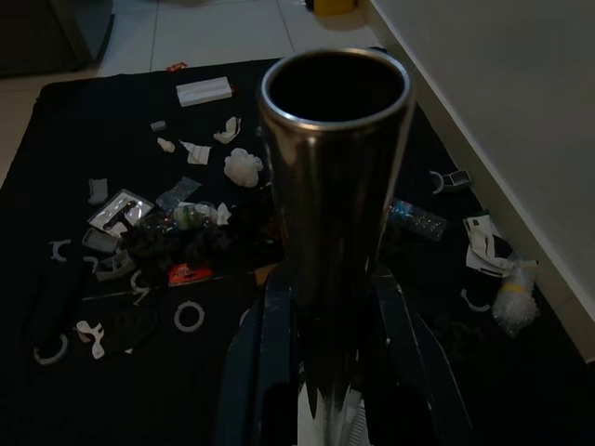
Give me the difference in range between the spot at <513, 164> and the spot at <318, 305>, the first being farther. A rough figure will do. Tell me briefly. 763mm more distance.
